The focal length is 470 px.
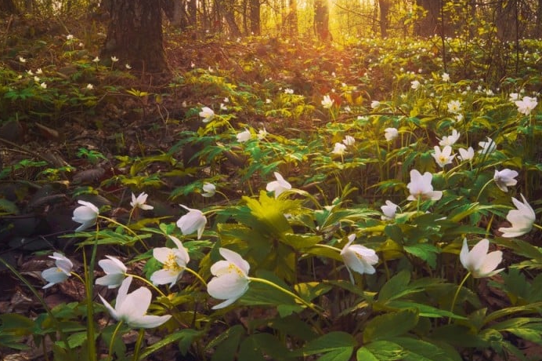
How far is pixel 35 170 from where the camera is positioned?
11.9 feet

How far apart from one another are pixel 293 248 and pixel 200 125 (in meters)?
3.58

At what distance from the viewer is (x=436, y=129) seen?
9.96ft

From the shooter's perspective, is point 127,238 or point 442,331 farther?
point 127,238

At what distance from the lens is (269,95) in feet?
19.6

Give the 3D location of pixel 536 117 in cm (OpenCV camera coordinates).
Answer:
(149, -35, 255)

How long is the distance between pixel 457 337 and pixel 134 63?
18.2 feet

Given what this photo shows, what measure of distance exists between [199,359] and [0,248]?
5.86 ft

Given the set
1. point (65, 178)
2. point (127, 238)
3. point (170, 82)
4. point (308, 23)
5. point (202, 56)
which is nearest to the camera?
point (127, 238)

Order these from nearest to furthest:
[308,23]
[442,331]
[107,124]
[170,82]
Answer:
1. [442,331]
2. [107,124]
3. [170,82]
4. [308,23]

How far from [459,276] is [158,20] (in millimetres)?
5141

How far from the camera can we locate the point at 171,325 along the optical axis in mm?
1367

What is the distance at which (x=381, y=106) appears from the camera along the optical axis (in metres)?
4.13

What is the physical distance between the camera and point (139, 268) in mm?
2313

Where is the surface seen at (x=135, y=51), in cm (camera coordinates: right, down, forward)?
(-165, -158, 589)

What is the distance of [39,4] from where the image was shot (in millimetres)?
8504

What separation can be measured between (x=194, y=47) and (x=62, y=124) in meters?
3.68

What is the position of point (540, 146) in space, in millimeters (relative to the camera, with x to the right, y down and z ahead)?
(1893, -239, 3181)

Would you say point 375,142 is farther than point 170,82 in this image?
No

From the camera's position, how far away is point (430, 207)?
1.67 meters

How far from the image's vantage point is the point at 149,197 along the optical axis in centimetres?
318

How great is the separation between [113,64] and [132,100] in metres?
0.80

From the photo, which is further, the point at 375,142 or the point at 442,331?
the point at 375,142
